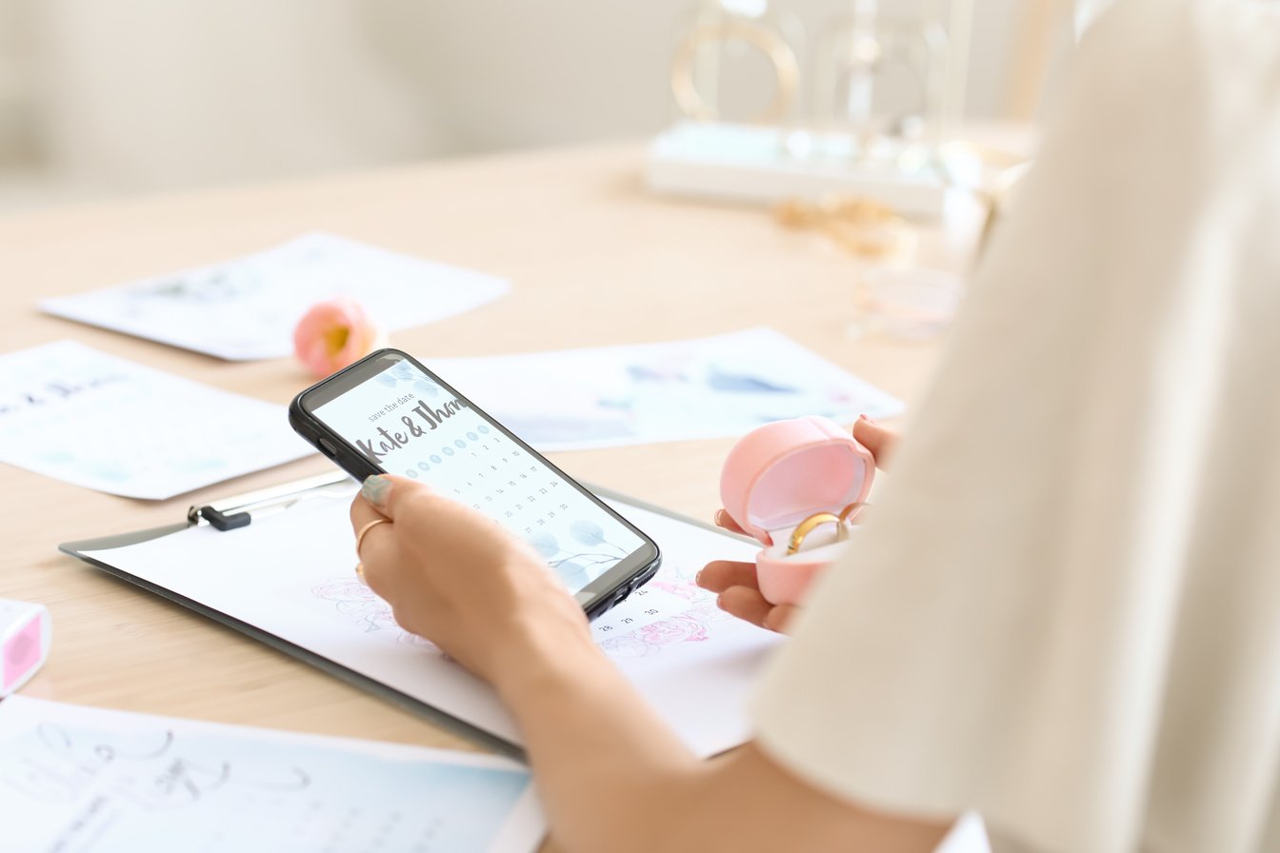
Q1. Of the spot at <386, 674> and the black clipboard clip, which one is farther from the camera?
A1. the black clipboard clip

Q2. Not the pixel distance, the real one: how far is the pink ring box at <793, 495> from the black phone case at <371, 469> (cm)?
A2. 16.5cm

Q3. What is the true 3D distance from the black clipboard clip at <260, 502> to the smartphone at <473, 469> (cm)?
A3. 11.7cm

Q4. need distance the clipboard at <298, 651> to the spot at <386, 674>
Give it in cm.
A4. 3.8cm

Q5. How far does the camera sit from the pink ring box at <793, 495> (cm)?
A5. 81.0cm

